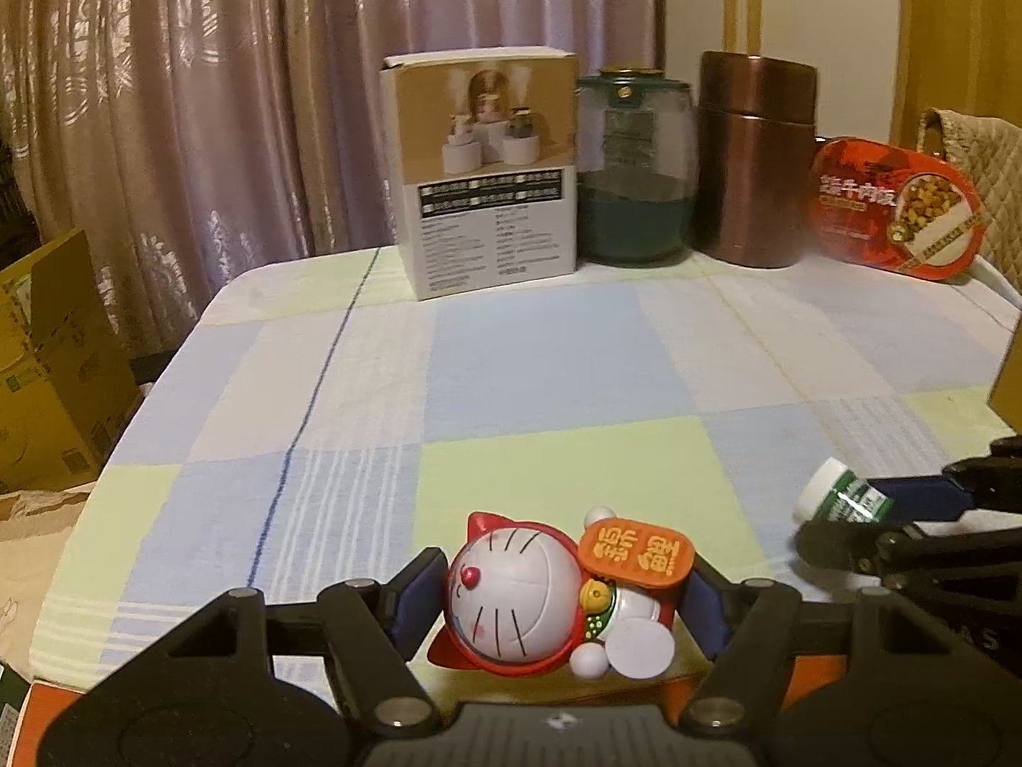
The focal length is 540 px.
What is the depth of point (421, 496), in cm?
23.9
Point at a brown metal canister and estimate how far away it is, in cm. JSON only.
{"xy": [756, 104], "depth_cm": 36.6}
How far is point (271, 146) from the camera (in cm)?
101.3
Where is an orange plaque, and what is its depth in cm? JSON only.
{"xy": [644, 555], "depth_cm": 13.0}
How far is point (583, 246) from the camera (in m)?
0.44
